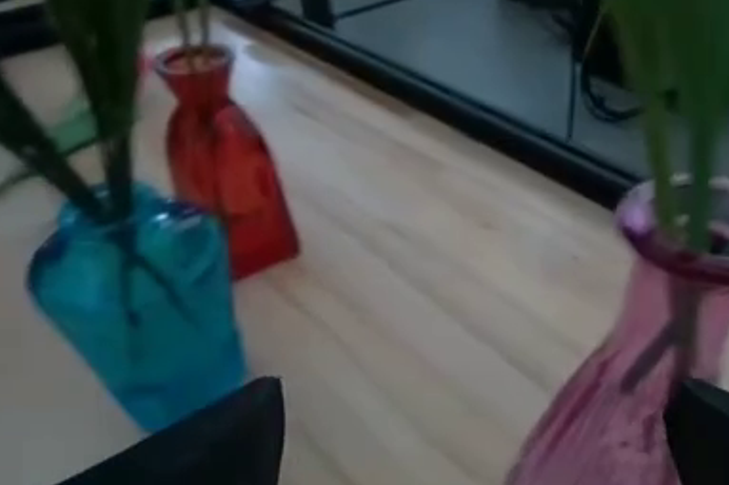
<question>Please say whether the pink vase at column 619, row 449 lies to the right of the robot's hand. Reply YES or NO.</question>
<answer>YES.</answer>
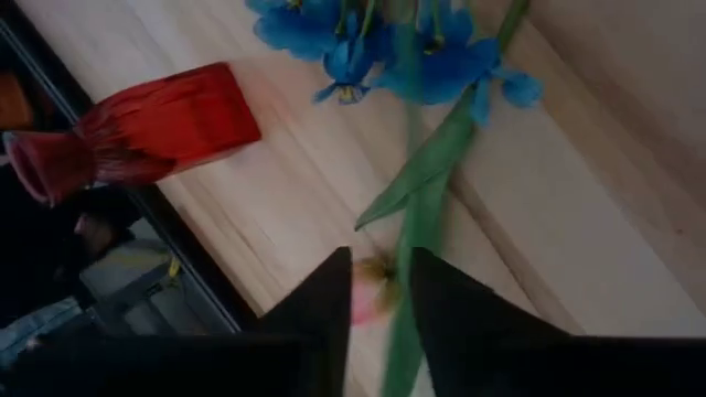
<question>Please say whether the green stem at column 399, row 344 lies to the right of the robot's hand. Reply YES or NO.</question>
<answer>YES.</answer>
